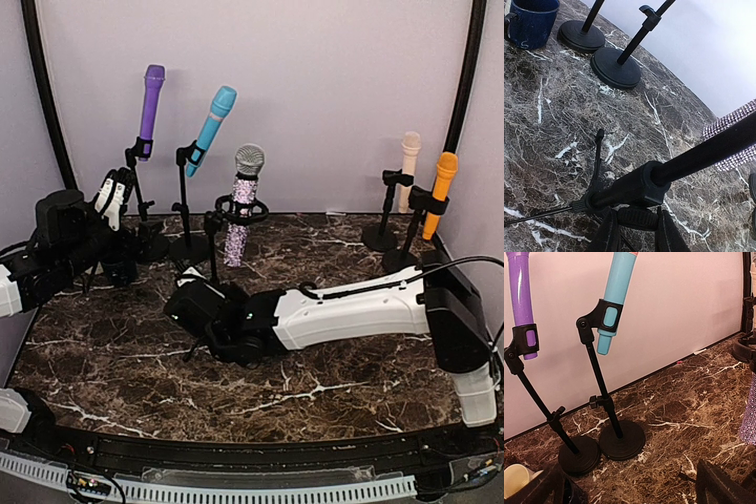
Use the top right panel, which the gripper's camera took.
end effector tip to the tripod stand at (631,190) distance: 2 centimeters.
